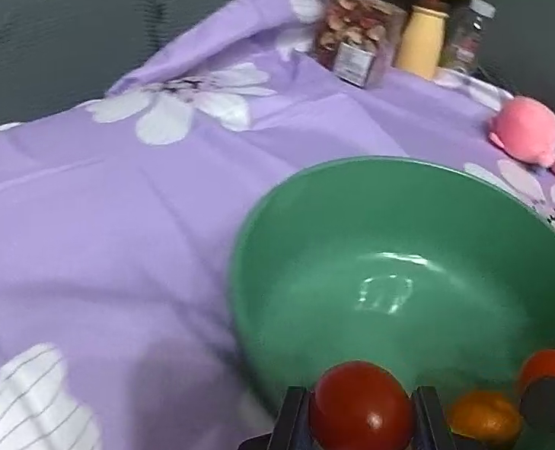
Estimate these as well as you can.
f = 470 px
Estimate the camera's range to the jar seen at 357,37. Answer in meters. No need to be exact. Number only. 0.58
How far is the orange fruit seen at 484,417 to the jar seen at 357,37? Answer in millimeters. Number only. 510
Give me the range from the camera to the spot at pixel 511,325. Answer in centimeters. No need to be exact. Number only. 28
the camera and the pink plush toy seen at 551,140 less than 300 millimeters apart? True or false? false
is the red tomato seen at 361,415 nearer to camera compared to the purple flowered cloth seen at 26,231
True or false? true
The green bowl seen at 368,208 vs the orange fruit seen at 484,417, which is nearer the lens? orange fruit
